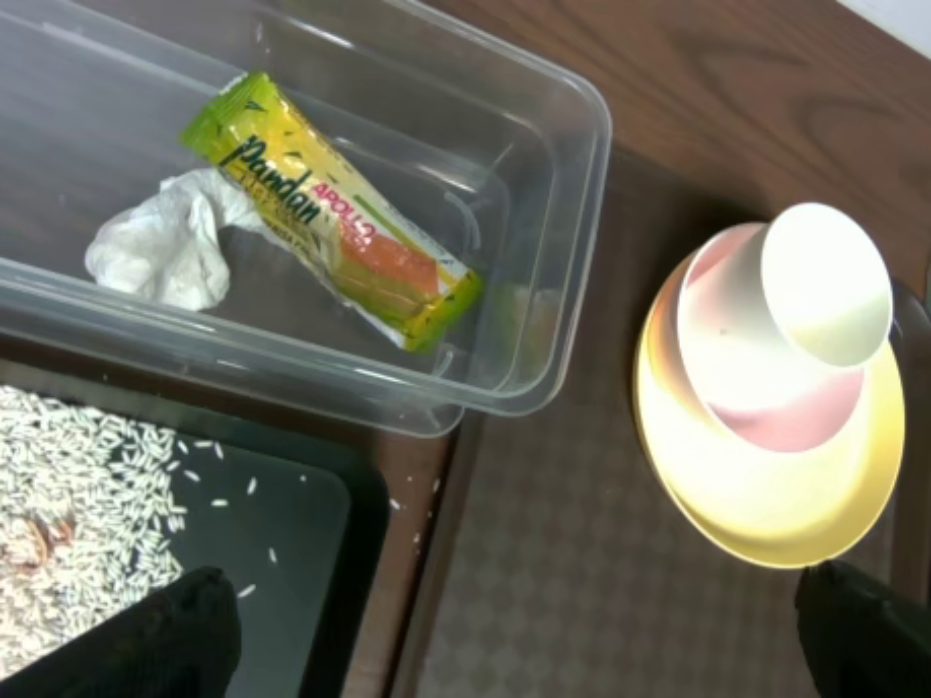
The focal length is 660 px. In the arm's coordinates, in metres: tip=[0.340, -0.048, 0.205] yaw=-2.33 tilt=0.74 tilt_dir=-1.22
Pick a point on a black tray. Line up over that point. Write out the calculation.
Black tray: pixel (313, 516)
Going straight down, the gripper lands at: (326, 527)
Error right in the image ≈ -0.006 m
Error up in the image ≈ 0.004 m
Image right, in the arm's axes = (cos(yaw), sin(yaw)) = (cos(-2.33), sin(-2.33)) = (-0.688, -0.725)
Image up, in the arm's axes = (-sin(yaw), cos(yaw)) = (0.725, -0.688)
Move = error right · image right + error up · image up = -0.006 · (-0.688, -0.725) + 0.004 · (0.725, -0.688) = (0.007, 0.002) m
New position = tip + move = (0.340, -0.048) + (0.007, 0.002) = (0.347, -0.046) m
Length of the move = √(0.007² + 0.002²) = 0.007 m
Lined up before the move (within 0.02 m)? 0.007 < 0.02, so yes
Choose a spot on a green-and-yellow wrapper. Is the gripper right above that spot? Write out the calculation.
Green-and-yellow wrapper: pixel (376, 260)
Going straight down, the gripper lands at: (326, 527)
Error right in the image ≈ 0.012 m
Error up in the image ≈ 0.118 m
Image right, in the arm's axes = (cos(yaw), sin(yaw)) = (cos(-2.33), sin(-2.33)) = (-0.688, -0.725)
Image up, in the arm's axes = (-sin(yaw), cos(yaw)) = (0.725, -0.688)
Move = error right · image right + error up · image up = 0.012 · (-0.688, -0.725) + 0.118 · (0.725, -0.688) = (0.077, -0.090) m
New position = tip + move = (0.340, -0.048) + (0.077, -0.090) = (0.417, -0.138) m
Length of the move = √(0.077² + (-0.090)²) = 0.118 m
Lined up (within 0.02 m)? 0.118 ≥ 0.02, so no
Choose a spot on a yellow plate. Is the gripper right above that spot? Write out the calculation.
Yellow plate: pixel (785, 508)
Going straight down, the gripper lands at: (326, 527)
Error right in the image ≈ 0.251 m
Error up in the image ≈ 0.010 m
Image right, in the arm's axes = (cos(yaw), sin(yaw)) = (cos(-2.33), sin(-2.33)) = (-0.688, -0.725)
Image up, in the arm's axes = (-sin(yaw), cos(yaw)) = (0.725, -0.688)
Move = error right · image right + error up · image up = 0.251 · (-0.688, -0.725) + 0.010 · (0.725, -0.688) = (-0.165, -0.189) m
New position = tip + move = (0.340, -0.048) + (-0.165, -0.189) = (0.175, -0.237) m
Length of the move = √((-0.165)² + (-0.189)²) = 0.251 m
Lined up (within 0.02 m)? 0.251 ≥ 0.02, so no
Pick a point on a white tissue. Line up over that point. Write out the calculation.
White tissue: pixel (155, 260)
Going straight down, the gripper lands at: (326, 527)
Error right in the image ≈ -0.074 m
Error up in the image ≈ 0.100 m
Image right, in the arm's axes = (cos(yaw), sin(yaw)) = (cos(-2.33), sin(-2.33)) = (-0.688, -0.725)
Image up, in the arm's axes = (-sin(yaw), cos(yaw)) = (0.725, -0.688)
Move = error right · image right + error up · image up = -0.074 · (-0.688, -0.725) + 0.100 · (0.725, -0.688) = (0.123, -0.015) m
New position = tip + move = (0.340, -0.048) + (0.123, -0.015) = (0.463, -0.063) m
Length of the move = √(0.123² + (-0.015)²) = 0.124 m
Lined up before the move (within 0.02 m)? 0.124 ≥ 0.02, so no
